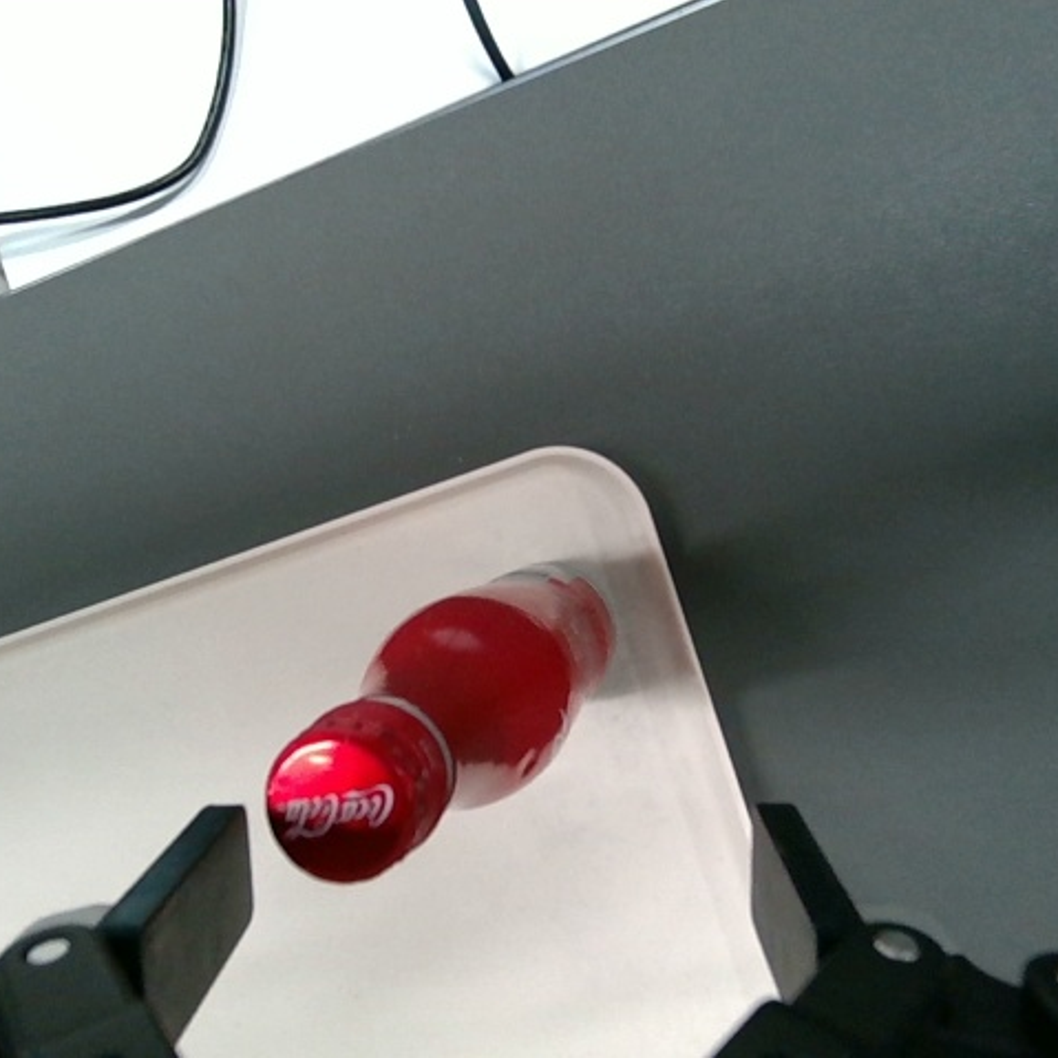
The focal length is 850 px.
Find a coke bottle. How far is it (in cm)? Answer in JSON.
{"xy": [469, 705], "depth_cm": 17.2}
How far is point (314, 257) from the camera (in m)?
0.325
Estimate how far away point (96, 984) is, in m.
0.089
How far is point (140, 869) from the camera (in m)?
0.346
